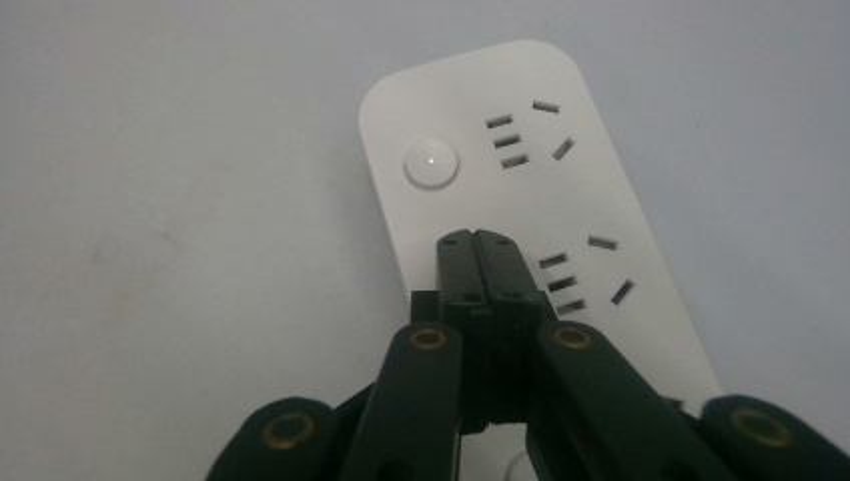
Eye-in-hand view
estimated depth of the power strip (cm) = 11.9
estimated depth of the button (cm) = 11.8
width (the button) (cm) = 1.4
